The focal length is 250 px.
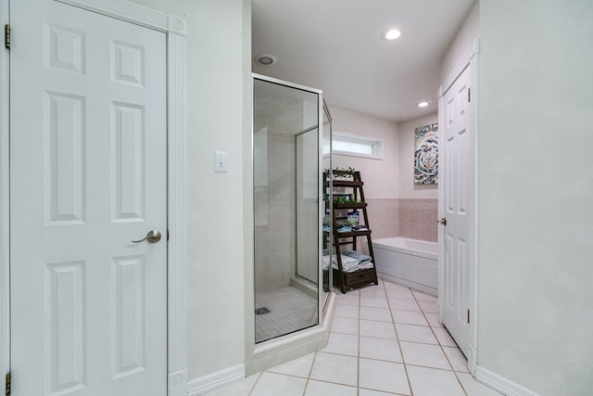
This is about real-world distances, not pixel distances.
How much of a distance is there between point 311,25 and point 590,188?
1904 millimetres

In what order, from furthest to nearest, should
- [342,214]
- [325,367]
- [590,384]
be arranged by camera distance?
[342,214] → [325,367] → [590,384]

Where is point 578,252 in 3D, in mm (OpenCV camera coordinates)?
(1330, 258, 1182)

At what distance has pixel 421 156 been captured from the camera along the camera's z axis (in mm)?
3895

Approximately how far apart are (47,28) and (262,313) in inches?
79.4

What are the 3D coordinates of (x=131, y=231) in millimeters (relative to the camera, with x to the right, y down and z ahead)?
(-837, 169, 1268)

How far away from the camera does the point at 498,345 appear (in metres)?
1.46

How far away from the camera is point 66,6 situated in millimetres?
1137

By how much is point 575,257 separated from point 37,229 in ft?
8.11

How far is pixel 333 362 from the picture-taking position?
5.65 ft

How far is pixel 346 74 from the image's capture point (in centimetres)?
267

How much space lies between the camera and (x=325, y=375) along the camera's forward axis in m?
1.59

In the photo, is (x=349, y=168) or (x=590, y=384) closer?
(x=590, y=384)

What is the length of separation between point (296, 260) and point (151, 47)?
6.42 ft

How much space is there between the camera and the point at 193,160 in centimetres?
142

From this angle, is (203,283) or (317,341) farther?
(317,341)

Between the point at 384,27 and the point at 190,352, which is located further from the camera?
the point at 384,27

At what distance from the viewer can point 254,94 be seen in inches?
66.0

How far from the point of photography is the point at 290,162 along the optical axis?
2.47 meters

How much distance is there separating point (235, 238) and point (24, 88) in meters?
1.17

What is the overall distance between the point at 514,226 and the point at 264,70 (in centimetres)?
246

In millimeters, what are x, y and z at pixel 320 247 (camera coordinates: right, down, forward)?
(210, 437, 2229)

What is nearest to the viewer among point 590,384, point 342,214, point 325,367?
point 590,384
